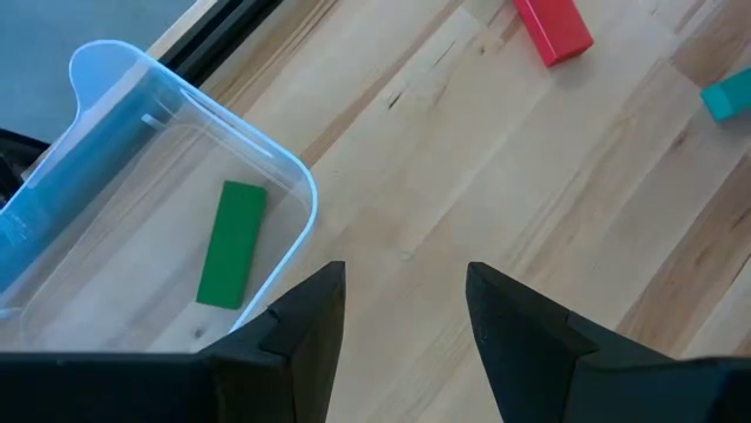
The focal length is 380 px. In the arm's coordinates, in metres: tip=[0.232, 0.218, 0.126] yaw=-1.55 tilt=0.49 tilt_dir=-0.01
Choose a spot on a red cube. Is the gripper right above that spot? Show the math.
Red cube: pixel (552, 17)
Going straight down, the gripper lands at: (390, 275)
Gap right in the image: about 0.112 m
Gap up in the image: about 0.174 m
Image right, in the arm's axes = (cos(yaw), sin(yaw)) = (cos(-1.55), sin(-1.55)) = (0.021, -1.000)
Image up, in the arm's axes = (-sin(yaw), cos(yaw)) = (1.000, 0.021)
Move = gap right * image right + gap up * image up = 0.112 * (0.021, -1.000) + 0.174 * (1.000, 0.021) = (0.176, -0.108) m
Target = tip + move = (0.232, 0.218) + (0.176, -0.108) = (0.408, 0.110) m
Length of the move = sqrt(0.176^2 + (-0.108)^2) = 0.206 m
Lined up (within 0.02 m)? 0.206 >= 0.02, so no
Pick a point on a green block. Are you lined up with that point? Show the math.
Green block: pixel (238, 219)
Going straight down, the gripper lands at: (390, 275)
Gap right in the image: about -0.094 m
Gap up in the image: about 0.036 m
Image right, in the arm's axes = (cos(yaw), sin(yaw)) = (cos(-1.55), sin(-1.55)) = (0.021, -1.000)
Image up, in the arm's axes = (-sin(yaw), cos(yaw)) = (1.000, 0.021)
Move = gap right * image right + gap up * image up = -0.094 * (0.021, -1.000) + 0.036 * (1.000, 0.021) = (0.034, 0.095) m
Target = tip + move = (0.232, 0.218) + (0.034, 0.095) = (0.266, 0.313) m
Length of the move = sqrt(0.034^2 + 0.095^2) = 0.101 m
Lined up (within 0.02 m)? 0.101 >= 0.02, so no
